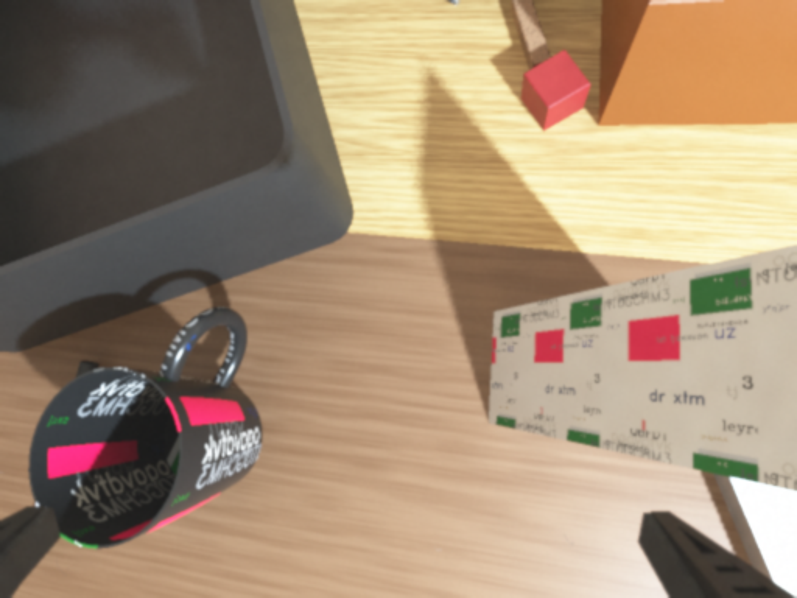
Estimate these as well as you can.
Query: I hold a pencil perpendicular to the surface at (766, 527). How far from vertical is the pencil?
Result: 0 deg
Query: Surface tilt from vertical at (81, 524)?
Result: 2 deg
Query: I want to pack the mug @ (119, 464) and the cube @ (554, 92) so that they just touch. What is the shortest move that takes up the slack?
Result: 8.2 inches
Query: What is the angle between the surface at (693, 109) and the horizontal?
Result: 90 deg
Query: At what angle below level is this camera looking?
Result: 75 deg
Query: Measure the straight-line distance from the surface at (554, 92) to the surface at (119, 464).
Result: 12.7 inches
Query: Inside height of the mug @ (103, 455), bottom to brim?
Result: 3.4 inches
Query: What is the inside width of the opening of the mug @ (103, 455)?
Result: 3.0 inches
